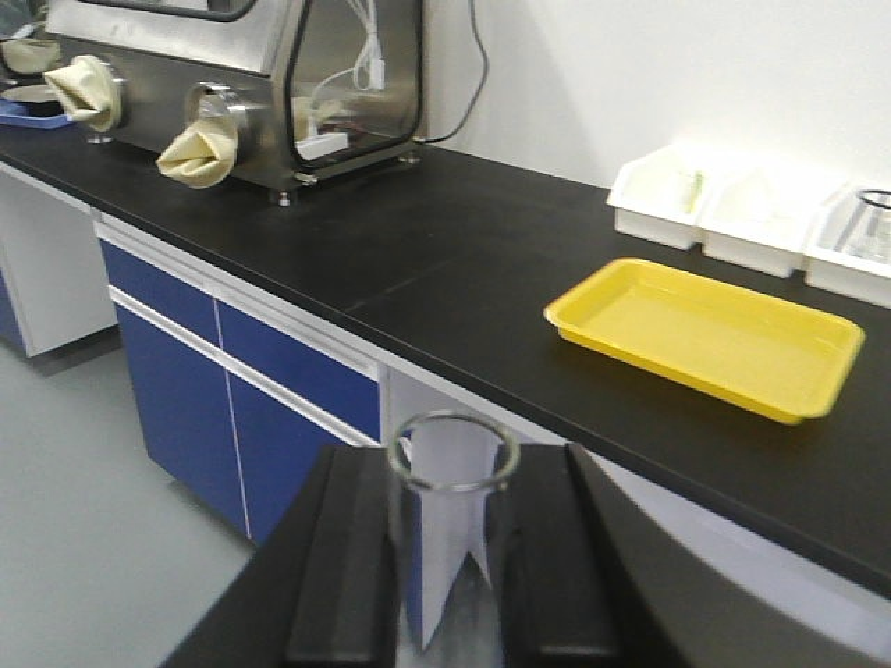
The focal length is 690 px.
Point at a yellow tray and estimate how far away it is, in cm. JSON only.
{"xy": [771, 355], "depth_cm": 86.0}
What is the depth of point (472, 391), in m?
0.81
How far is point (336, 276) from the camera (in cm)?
103.2
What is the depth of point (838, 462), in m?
0.68
